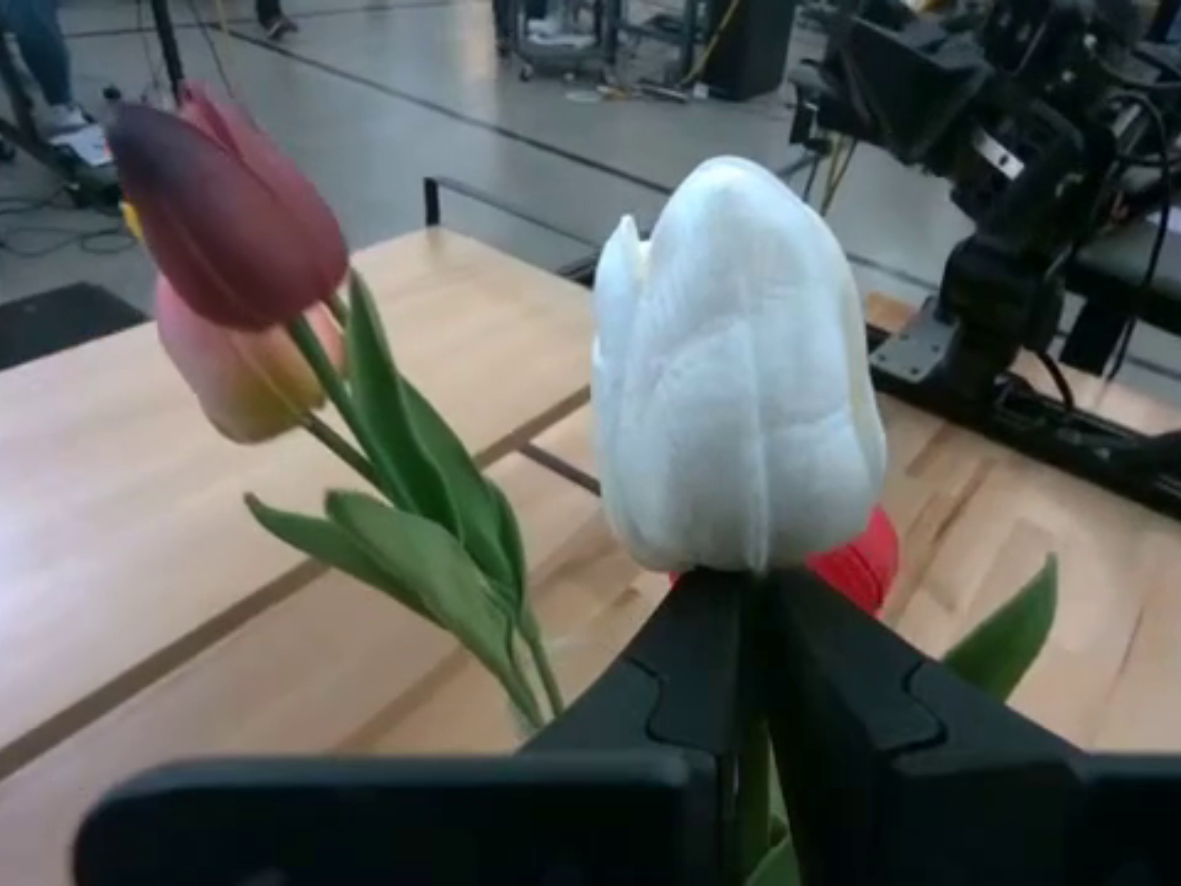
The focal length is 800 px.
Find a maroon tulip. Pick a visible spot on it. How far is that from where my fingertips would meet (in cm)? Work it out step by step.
Where the fingertips would meet: pixel (750, 590), depth ≈ 11.0 cm
Maroon tulip: pixel (244, 244), depth ≈ 15.0 cm
Forward = object depth − fingertip depth = 15.0 − 11.0 = 4.0 cm
Right of the fingertips ≈ -9.2 cm
Down from the fingertips ≈ -5.8 cm
Total distance = √(forward² + right² + down²) = √(4.0² + (-9.2)² + (-5.8)²) = 11.6 cm
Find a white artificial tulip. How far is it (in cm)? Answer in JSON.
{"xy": [744, 446], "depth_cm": 9.2}
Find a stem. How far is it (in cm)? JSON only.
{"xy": [321, 431], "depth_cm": 19.8}
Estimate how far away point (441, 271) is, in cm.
50.8
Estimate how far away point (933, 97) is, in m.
0.453
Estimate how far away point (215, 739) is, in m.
0.389
